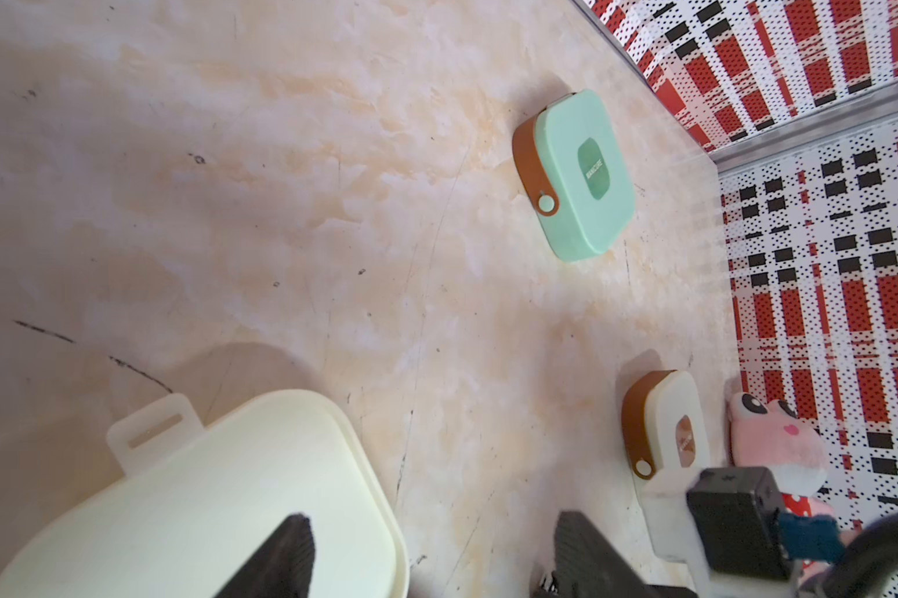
The lid seen at (111, 580) is located 10.2 centimeters from the end effector's fingertips.
Distance from the fingertips to the mint green case seen at (575, 141): 26.7 centimeters.
